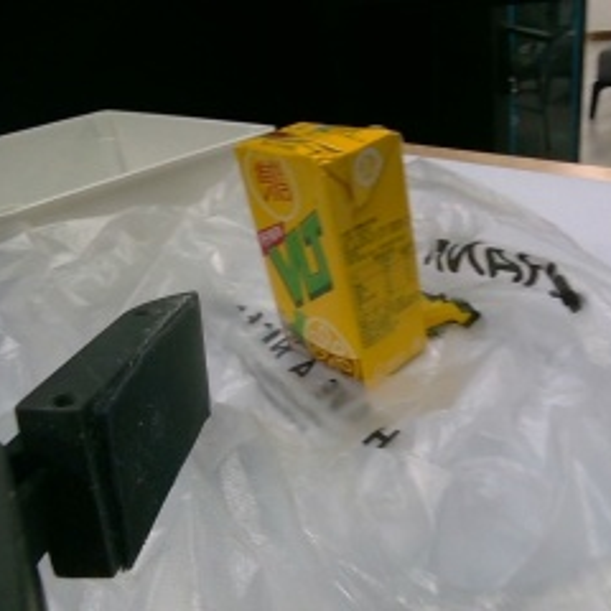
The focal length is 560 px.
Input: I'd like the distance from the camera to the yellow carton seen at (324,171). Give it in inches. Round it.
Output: That's 8 in.
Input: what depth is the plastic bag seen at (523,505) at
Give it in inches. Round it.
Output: 7 in from the camera.
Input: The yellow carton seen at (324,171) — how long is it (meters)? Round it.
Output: About 0.11 m.
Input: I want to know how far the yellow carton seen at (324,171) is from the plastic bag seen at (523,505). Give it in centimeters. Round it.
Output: Estimated: 13 cm.
